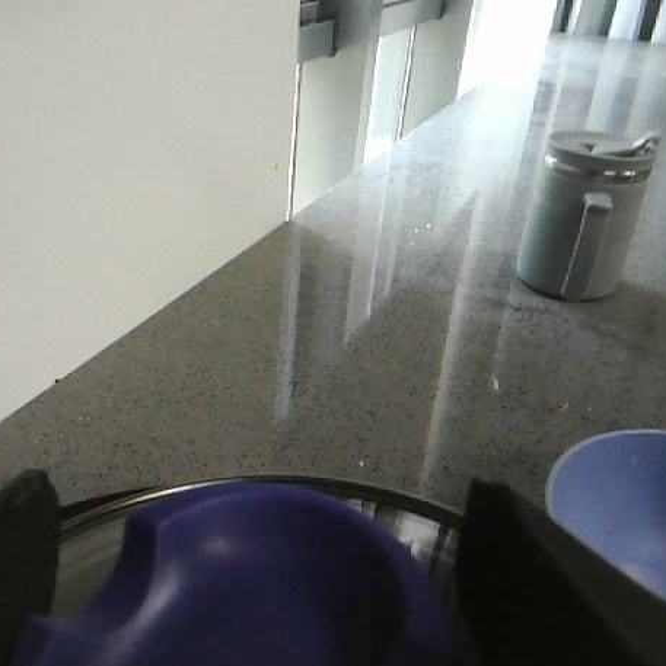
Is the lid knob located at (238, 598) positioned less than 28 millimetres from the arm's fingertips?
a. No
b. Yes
b
